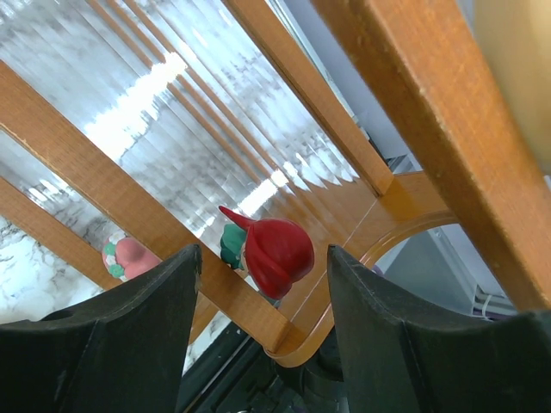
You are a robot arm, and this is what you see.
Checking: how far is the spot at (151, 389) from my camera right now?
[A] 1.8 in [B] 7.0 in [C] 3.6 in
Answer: [C] 3.6 in
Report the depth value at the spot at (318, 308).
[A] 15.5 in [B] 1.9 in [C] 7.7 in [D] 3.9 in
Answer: [C] 7.7 in
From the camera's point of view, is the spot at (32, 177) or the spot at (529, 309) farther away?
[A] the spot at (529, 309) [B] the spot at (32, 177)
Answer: [B] the spot at (32, 177)
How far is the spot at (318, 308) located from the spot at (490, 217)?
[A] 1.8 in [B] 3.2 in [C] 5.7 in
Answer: [C] 5.7 in
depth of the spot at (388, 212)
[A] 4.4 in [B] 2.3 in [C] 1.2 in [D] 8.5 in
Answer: [D] 8.5 in
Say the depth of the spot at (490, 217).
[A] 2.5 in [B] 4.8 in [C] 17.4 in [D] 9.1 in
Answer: [A] 2.5 in
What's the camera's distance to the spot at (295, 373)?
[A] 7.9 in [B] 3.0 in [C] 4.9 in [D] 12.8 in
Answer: [D] 12.8 in
